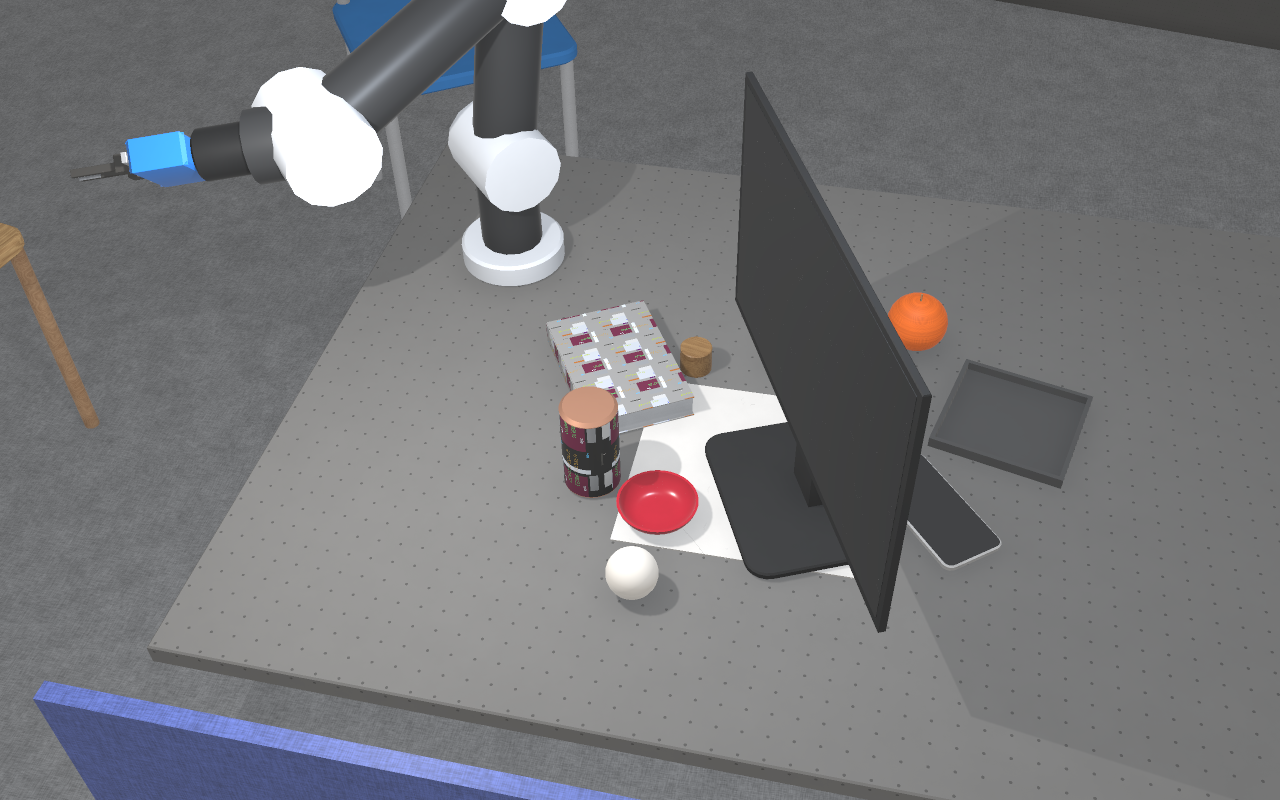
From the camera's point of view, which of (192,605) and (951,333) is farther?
(951,333)

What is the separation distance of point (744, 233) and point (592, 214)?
43.6 centimetres

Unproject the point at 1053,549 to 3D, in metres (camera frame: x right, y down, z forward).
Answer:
(0.456, 0.165, 1.423)

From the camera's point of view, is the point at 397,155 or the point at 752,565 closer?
the point at 752,565

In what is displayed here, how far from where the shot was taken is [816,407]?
52.05 inches

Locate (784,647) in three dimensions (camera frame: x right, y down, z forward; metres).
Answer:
(0.150, 0.256, 1.337)

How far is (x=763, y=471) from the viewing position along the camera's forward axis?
149.8cm

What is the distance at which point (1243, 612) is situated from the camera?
1359mm

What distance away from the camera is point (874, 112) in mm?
3312

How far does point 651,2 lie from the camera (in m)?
3.756

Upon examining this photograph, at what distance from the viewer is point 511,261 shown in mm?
1750

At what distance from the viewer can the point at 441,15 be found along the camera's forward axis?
4.729ft

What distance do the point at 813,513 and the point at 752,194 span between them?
0.363 m

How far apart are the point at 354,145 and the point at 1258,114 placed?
2.710 metres

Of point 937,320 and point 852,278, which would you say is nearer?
point 852,278

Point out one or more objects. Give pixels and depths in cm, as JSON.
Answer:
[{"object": "tray", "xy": [1011, 423], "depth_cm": 155.9}, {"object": "can", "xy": [590, 441], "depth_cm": 141.8}]

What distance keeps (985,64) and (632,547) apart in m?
2.537

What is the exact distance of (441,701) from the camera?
4.256ft
